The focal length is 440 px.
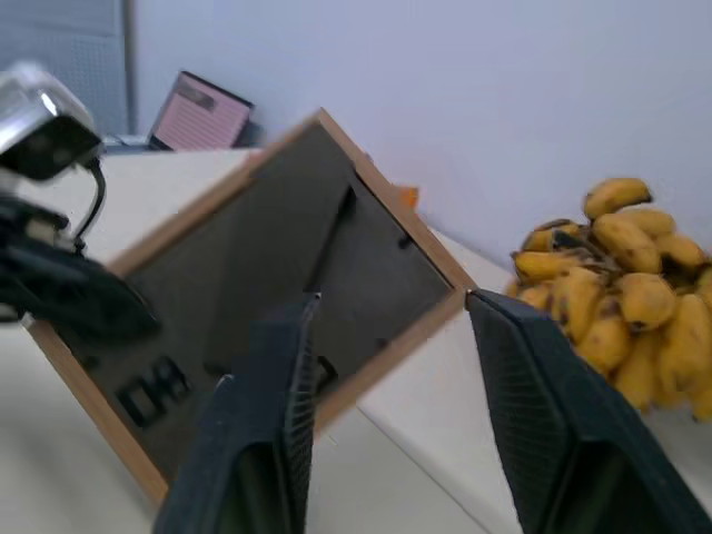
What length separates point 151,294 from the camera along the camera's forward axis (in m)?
0.21

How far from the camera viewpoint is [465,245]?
0.70 metres

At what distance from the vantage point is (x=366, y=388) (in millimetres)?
209

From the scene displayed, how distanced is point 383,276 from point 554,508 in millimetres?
158

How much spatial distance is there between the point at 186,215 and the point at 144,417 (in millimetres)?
100

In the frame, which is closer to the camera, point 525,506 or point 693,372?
point 525,506

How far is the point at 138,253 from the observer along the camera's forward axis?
21.5 centimetres

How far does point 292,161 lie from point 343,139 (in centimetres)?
2.9

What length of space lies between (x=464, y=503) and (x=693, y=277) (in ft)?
1.00

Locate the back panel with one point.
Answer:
(277, 278)

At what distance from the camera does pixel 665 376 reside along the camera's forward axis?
0.35 meters

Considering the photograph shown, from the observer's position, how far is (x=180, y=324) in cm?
21.3

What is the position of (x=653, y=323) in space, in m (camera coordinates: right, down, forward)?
(0.240, 0.045, 0.346)

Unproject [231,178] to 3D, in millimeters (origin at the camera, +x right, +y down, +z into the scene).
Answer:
(-63, -46, 226)

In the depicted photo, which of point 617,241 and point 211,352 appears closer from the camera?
point 211,352

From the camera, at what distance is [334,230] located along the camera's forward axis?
0.22 m

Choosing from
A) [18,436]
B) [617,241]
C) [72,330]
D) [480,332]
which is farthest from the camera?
[617,241]

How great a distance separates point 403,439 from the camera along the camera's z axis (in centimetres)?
34.6
